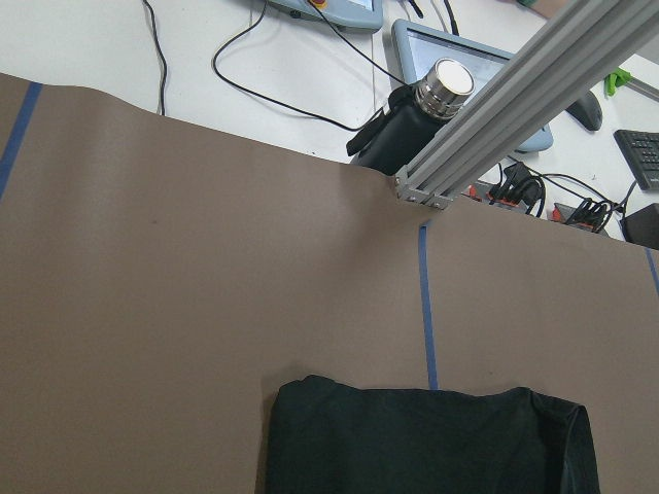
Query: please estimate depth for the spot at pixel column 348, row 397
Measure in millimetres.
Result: 408 mm
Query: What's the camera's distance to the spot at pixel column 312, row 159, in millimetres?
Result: 518 mm
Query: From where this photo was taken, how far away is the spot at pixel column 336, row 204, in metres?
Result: 0.507 m
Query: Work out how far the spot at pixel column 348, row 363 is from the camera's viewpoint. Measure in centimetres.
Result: 43.9 cm
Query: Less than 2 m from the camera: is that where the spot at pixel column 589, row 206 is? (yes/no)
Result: yes
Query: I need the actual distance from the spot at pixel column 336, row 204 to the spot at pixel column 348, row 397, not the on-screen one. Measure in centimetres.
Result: 20.1 cm
